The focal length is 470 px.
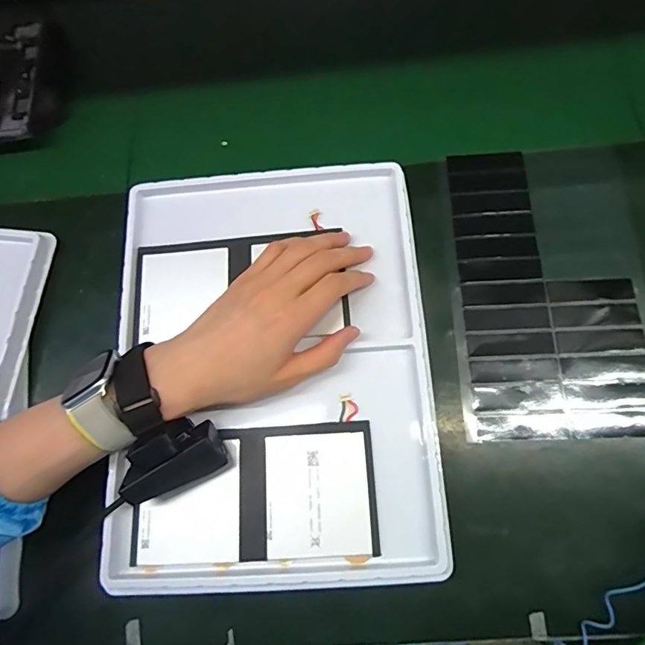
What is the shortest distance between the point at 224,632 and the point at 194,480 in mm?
120

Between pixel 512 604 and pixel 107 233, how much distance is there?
0.46 meters

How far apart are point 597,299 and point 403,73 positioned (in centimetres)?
29.5

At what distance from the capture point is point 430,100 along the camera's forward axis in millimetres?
489

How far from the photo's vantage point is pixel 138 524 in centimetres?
33.3

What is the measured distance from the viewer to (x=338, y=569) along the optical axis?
319 mm

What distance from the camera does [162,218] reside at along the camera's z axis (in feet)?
1.33

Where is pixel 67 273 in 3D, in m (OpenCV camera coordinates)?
(-0.235, -0.045, 0.431)

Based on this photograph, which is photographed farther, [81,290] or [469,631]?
[81,290]

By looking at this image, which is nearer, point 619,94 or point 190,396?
point 190,396

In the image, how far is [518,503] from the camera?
0.35m

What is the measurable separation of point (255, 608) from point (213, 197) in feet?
1.09

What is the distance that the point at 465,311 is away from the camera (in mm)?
398

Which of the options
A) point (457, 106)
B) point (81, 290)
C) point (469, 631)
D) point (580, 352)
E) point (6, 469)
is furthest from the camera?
point (457, 106)

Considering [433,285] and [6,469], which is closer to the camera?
[6,469]

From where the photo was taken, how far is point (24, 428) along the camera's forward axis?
1.035 feet

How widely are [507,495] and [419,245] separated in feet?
0.70

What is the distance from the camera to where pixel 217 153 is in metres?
0.47

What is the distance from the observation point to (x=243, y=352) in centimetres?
32.2

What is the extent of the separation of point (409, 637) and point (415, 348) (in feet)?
0.69

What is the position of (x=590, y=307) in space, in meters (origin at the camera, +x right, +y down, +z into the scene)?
(0.222, -0.012, 0.388)

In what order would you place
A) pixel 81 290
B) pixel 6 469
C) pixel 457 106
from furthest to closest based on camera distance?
pixel 457 106 → pixel 81 290 → pixel 6 469

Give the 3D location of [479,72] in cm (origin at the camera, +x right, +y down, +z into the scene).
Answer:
(16.1, -25.7, 48.1)
